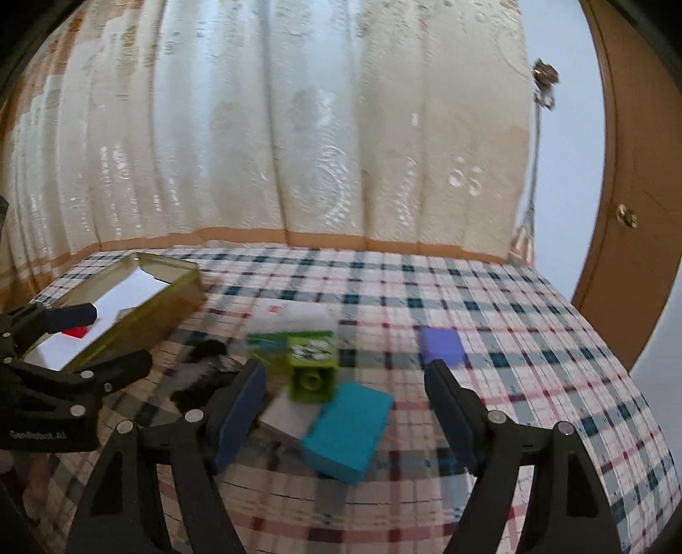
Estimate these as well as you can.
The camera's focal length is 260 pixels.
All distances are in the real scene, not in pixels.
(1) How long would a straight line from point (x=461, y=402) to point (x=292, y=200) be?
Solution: Roughly 0.448 m.
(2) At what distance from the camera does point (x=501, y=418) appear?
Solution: 0.067 m from the camera.
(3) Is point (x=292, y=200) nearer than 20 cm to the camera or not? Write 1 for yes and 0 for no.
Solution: 0
